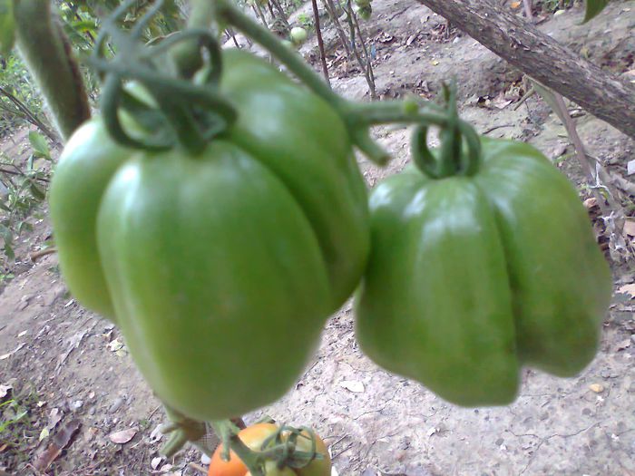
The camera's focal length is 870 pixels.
distance camera the green tomato at (x=219, y=243)
Give it in inches.
Answer: 8.4
depth check: the fallen leaf at (x=56, y=445) vs the curled sepal at (x=424, y=153), which is farther
Answer: fallen leaf
Which sits in front relative to the camera, the spot at pixel (x=143, y=245) or the spot at pixel (x=411, y=212)?
Answer: spot at pixel (x=143, y=245)
Depth reading at the spot at pixel (x=250, y=277)? Give it in inches.
Answer: 8.5
Depth estimate for the spot at pixel (x=66, y=252), please. Give it in inches.
Answer: 9.3
Checking: how far is the curled sepal at (x=424, y=153) from the fallen leaf at (x=56, y=445)? Give it in inches.
Answer: 21.8
Can you measure the green tomato at (x=219, y=243) to the spot at pixel (x=411, y=212)? Give it in inches.
Answer: 2.6
